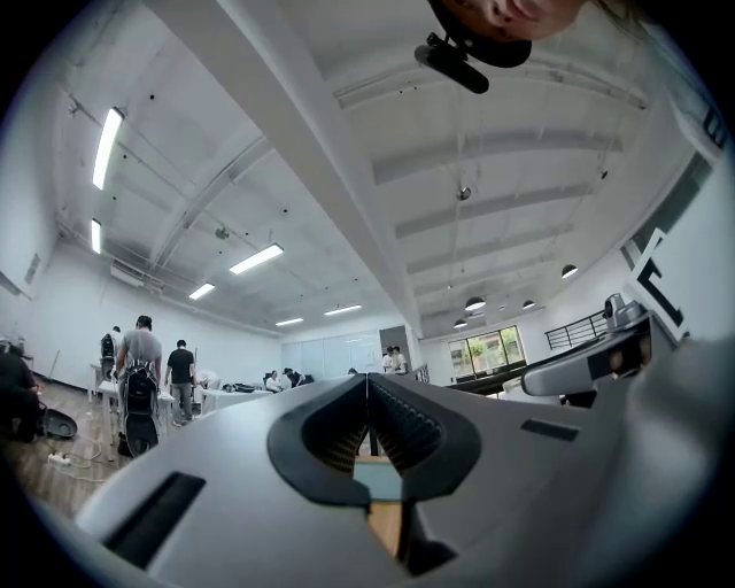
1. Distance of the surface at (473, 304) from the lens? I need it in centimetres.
Approx. 385.4 cm.
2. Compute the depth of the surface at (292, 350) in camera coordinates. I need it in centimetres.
Approx. 669.4 cm.
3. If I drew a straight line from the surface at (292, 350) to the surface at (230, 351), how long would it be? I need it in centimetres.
Approx. 242.5 cm.
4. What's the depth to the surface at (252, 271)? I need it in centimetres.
Approx. 425.2 cm.
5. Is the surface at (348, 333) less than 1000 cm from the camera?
Yep.
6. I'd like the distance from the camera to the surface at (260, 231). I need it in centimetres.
Approx. 308.1 cm.
